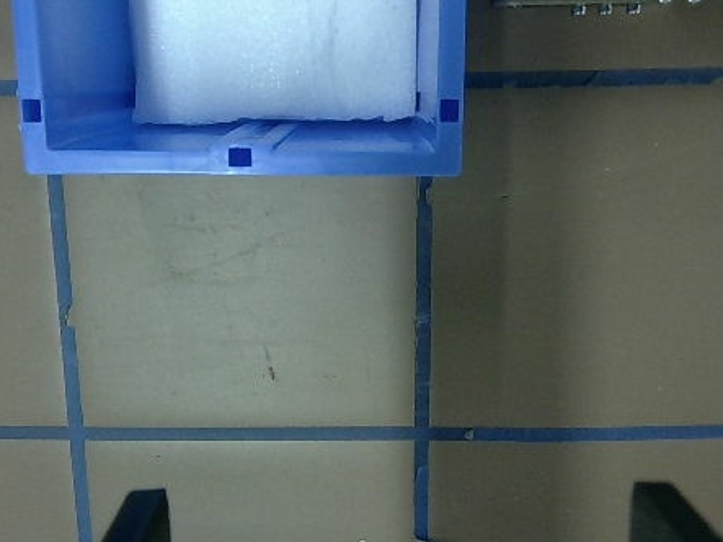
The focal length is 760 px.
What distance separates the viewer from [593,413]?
0.53 m

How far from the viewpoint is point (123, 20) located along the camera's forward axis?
1.404 feet

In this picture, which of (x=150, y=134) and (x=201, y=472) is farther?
(x=201, y=472)

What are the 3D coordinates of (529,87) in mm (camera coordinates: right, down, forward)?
(104, -114, 470)

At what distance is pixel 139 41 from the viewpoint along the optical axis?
429mm

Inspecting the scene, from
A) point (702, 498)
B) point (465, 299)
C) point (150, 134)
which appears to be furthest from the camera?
point (702, 498)

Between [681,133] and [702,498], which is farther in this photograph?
[702,498]

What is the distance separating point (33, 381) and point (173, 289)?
120mm

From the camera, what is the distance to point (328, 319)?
0.51m

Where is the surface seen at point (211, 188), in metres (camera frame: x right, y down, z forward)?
(-0.097, -0.053, 0.485)

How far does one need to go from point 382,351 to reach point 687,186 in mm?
223

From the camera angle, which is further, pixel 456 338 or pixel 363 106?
pixel 456 338

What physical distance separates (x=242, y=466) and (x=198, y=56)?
281 millimetres

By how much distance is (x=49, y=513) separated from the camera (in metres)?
0.54

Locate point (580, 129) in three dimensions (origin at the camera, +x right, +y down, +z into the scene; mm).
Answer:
(137, -89, 477)

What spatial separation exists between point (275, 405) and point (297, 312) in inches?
2.71

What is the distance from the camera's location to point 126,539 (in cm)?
12.6

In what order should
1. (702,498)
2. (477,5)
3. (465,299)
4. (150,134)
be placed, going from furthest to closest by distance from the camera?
(702,498) > (465,299) > (477,5) > (150,134)

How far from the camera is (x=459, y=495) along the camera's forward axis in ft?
1.77

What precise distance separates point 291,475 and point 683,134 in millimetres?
345

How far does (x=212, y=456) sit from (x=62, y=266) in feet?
0.55

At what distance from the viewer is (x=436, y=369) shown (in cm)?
51.7

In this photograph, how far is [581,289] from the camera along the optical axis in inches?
19.83
